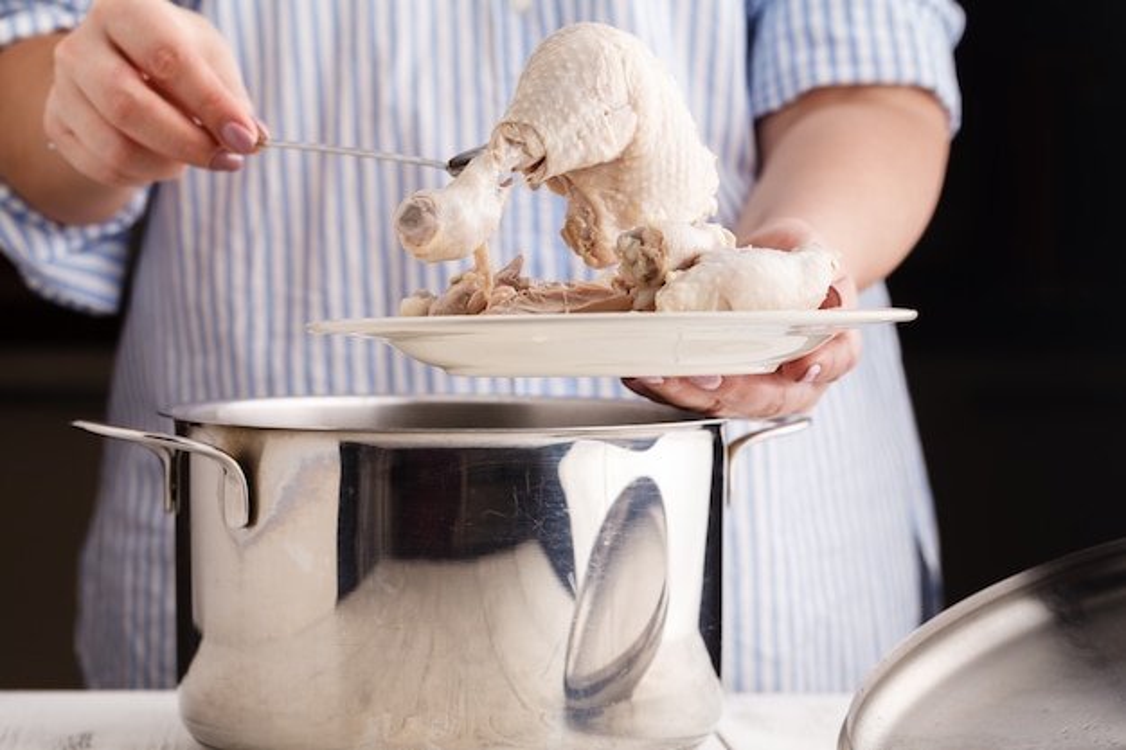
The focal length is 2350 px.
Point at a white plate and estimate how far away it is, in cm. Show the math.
Pixel: (616, 340)
Endpoints: (313, 330), (912, 319)
Size in pixels = √((912 − 313)² + (330 − 319)²) = 599 px
Actual size ≈ 23.6 cm
Depth = focal length × actual size ÷ size in pixels = 2350 × 23.6 ÷ 599 = 92.6 cm
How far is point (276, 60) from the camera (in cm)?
133.8
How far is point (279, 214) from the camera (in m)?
1.346
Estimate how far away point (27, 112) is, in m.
1.323
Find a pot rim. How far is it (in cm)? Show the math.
Pixel: (436, 416)
Endpoints: (160, 410), (722, 421)
Size in pixels = √((722 − 160)² + (421 − 410)²) = 562 px
Actual size ≈ 25.9 cm
Depth = focal length × actual size ÷ size in pixels = 2350 × 25.9 ÷ 562 = 108.3 cm
